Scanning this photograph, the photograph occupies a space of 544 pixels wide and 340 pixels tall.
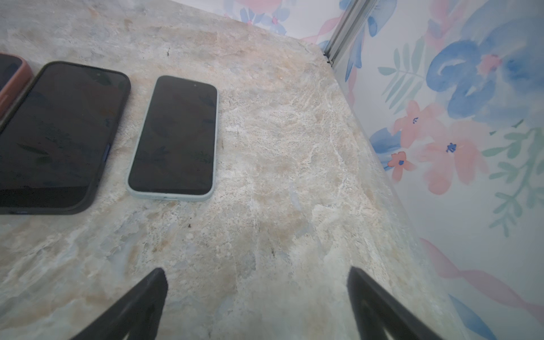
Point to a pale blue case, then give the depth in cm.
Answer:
(173, 135), 19.1 cm

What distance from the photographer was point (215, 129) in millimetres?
211

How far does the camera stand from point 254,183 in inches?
8.13

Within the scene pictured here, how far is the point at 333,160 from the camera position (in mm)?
263

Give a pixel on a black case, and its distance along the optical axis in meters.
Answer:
[59, 132], 0.162 meters

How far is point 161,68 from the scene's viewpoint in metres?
0.252

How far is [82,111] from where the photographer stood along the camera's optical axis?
17.7cm

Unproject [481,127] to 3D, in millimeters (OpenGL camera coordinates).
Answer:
(279, 51, -238)

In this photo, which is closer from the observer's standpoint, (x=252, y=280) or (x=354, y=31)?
(x=252, y=280)

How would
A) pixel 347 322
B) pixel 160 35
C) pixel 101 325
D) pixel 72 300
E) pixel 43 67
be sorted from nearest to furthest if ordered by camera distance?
pixel 101 325 < pixel 72 300 < pixel 347 322 < pixel 43 67 < pixel 160 35

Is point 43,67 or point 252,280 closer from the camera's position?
point 252,280

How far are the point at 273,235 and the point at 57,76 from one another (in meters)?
0.257

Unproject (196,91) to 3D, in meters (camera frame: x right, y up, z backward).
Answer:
(-0.074, 0.090, -0.231)

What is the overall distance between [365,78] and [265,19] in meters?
0.249

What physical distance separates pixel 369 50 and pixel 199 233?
1.550ft

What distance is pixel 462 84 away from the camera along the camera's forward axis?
25.6cm

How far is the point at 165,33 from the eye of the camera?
0.294m

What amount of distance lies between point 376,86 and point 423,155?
0.161m

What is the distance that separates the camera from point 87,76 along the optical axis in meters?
0.196
